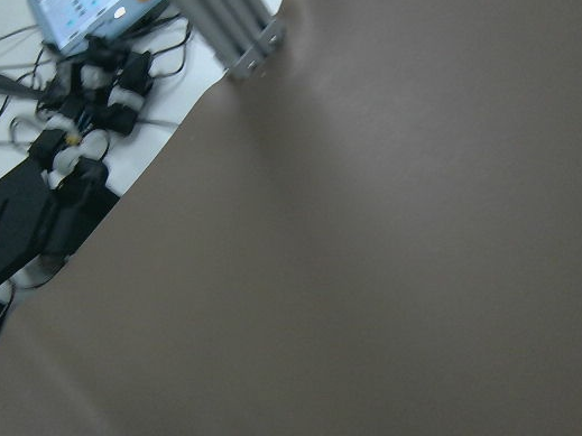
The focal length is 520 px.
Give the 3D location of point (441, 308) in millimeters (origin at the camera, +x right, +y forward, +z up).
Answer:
(106, 360, -64)

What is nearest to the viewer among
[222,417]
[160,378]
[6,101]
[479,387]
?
[479,387]

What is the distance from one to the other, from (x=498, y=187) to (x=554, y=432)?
0.168 m

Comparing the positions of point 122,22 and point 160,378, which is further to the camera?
point 122,22

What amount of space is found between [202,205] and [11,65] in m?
0.584

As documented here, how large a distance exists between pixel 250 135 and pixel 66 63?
360 mm

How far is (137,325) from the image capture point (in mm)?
457

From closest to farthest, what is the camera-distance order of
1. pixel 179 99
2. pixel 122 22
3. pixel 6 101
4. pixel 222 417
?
pixel 222 417 → pixel 179 99 → pixel 122 22 → pixel 6 101

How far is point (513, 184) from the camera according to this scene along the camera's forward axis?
37.3 cm

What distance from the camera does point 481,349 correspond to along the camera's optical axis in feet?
1.117

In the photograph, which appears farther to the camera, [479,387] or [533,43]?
[533,43]

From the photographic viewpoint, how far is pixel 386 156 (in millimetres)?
422

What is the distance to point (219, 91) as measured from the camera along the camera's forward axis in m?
0.521

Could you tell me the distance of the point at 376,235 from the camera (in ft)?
1.313

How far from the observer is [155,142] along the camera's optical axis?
2.223 feet

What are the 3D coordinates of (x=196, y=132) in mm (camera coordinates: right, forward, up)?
(-91, 512, 82)

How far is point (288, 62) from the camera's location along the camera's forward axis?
1.637ft

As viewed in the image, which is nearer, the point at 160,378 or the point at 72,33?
the point at 160,378

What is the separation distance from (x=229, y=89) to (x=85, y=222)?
0.197m

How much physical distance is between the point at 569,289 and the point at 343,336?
0.157 meters

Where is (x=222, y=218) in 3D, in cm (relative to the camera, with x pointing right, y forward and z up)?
(-6.0, 46.4, 0.0)

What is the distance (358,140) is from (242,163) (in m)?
0.108

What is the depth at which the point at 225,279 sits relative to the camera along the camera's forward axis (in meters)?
0.439
